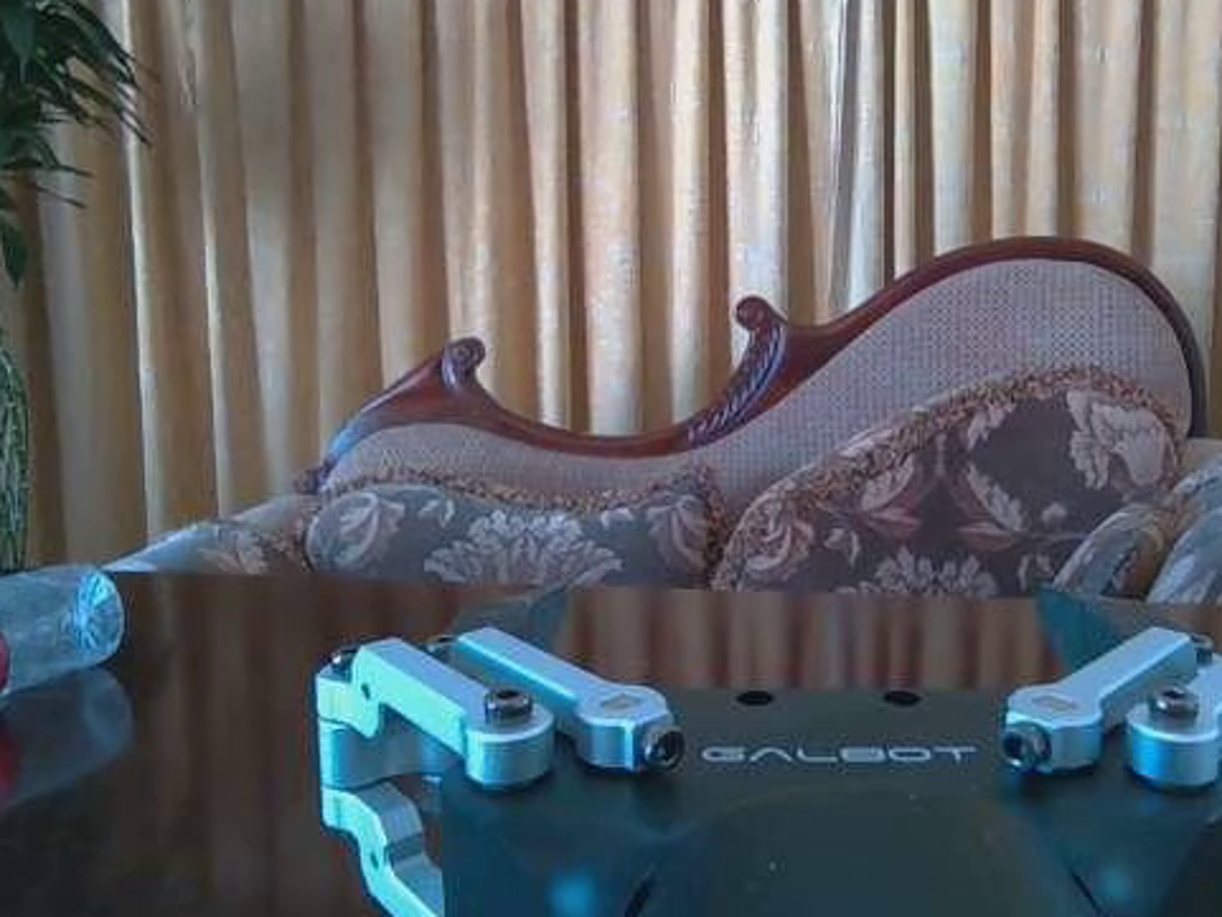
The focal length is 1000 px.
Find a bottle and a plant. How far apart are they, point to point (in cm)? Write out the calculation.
Bottle: at (31, 628), depth ≈ 51.6 cm
Plant: at (41, 62), depth ≈ 193.5 cm
Difference in the image plane ≈ 126.5 cm
Depth difference = 193.5 − 51.6 = 141.9 cm
Distance = √(difference in the image plane² + depth difference²) = √(126.5² + 141.9²) = 190.1 cm
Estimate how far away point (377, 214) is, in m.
2.469
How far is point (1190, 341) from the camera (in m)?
1.784
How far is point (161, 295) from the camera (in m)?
2.513
